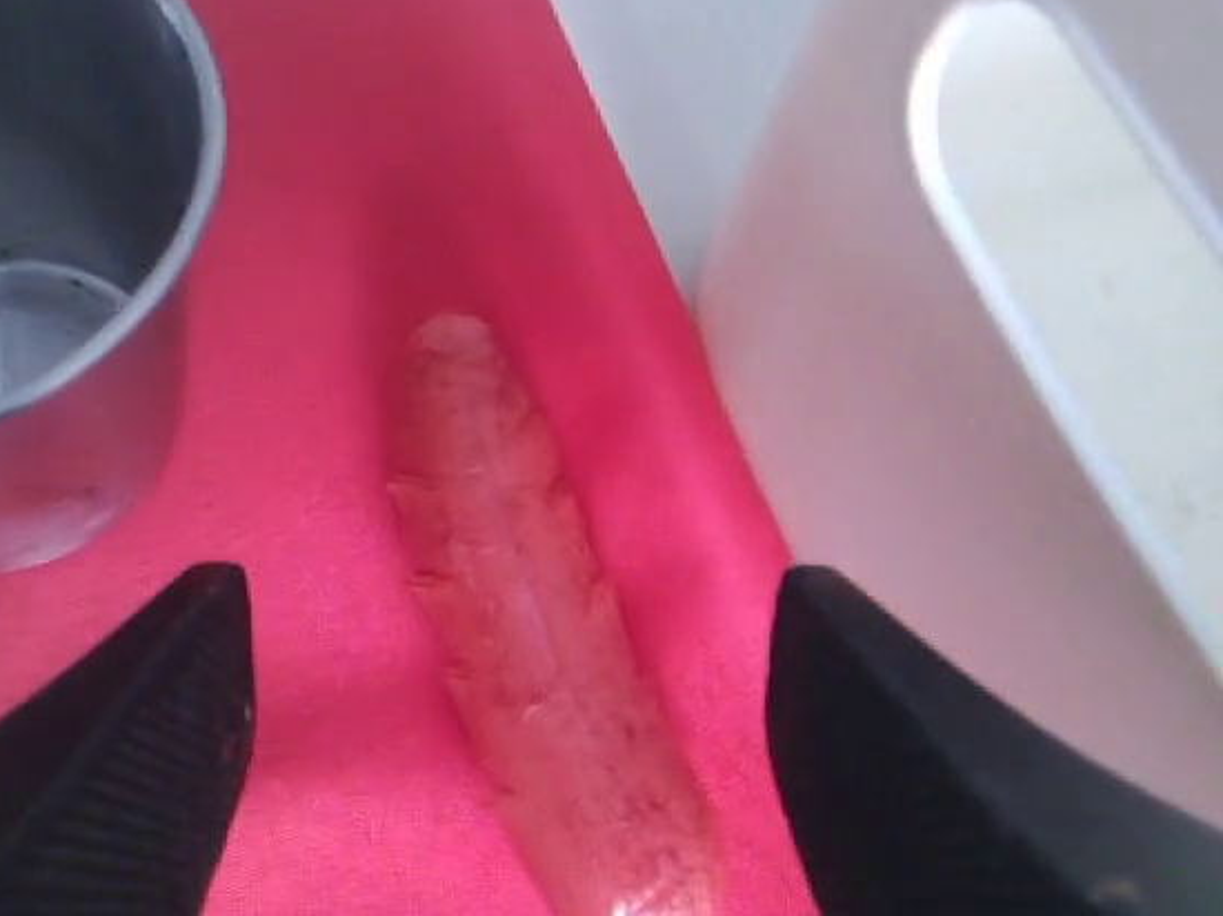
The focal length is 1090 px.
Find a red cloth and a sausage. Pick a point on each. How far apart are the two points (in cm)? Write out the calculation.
Red cloth: pixel (359, 116), depth ≈ 21.5 cm
Sausage: pixel (534, 694), depth ≈ 16.2 cm
Offset in the image plane ≈ 10.1 cm
Depth offset = 21.5 − 16.2 = 5.3 cm
Distance = √(offset in the image plane² + depth offset²) = √(10.1² + 5.3²) = 11.4 cm
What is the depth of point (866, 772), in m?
0.093
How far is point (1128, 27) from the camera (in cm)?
8.8
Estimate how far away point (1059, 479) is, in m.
0.112
